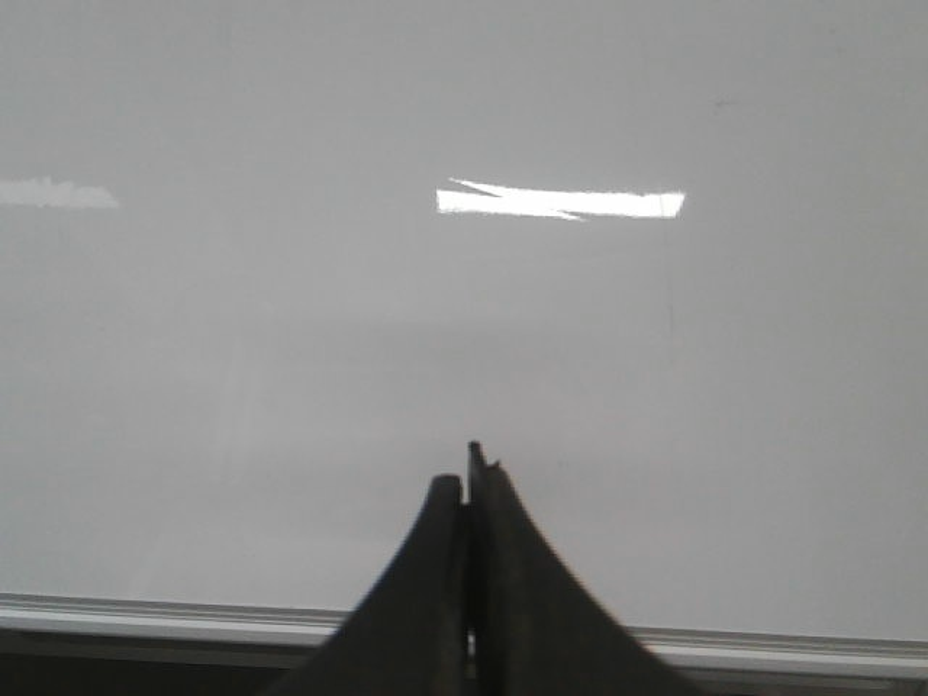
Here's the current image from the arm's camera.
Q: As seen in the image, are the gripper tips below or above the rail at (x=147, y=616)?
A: Above
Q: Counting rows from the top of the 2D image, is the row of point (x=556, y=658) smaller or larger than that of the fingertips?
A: Larger
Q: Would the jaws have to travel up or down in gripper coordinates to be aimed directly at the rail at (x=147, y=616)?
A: Down
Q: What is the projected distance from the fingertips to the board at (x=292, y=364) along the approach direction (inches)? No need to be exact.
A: 9 inches
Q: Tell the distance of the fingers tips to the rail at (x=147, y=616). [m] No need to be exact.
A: 0.31 meters
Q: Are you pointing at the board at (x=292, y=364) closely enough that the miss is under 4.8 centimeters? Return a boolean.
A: False
